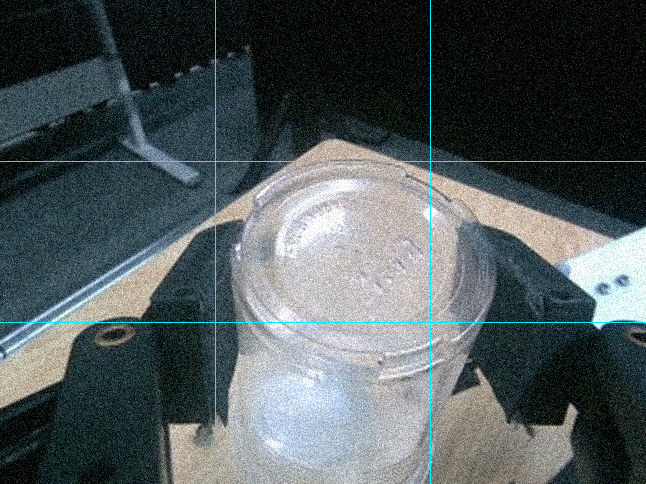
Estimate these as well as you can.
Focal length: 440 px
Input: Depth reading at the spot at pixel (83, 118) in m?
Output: 1.9 m.
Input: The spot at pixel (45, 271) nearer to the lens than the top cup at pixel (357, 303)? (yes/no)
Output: No.
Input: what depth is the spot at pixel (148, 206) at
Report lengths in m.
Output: 1.5 m.
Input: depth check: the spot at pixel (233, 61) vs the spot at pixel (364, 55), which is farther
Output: The spot at pixel (233, 61).
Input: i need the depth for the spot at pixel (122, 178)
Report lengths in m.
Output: 1.6 m.
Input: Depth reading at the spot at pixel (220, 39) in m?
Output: 2.4 m.
